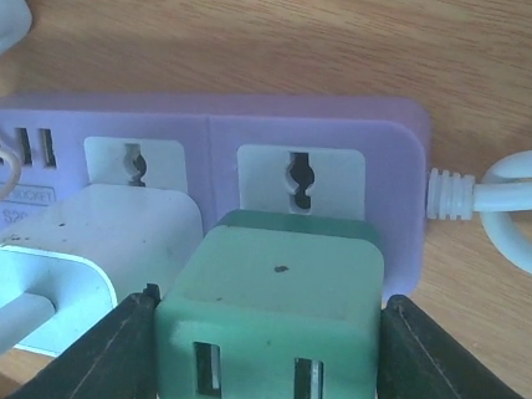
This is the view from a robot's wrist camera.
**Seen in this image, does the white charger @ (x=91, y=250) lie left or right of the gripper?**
left

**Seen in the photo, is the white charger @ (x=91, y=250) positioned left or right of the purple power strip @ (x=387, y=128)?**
left

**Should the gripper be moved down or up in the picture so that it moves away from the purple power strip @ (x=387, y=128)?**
down

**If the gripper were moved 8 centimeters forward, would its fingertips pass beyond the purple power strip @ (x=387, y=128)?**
Yes.

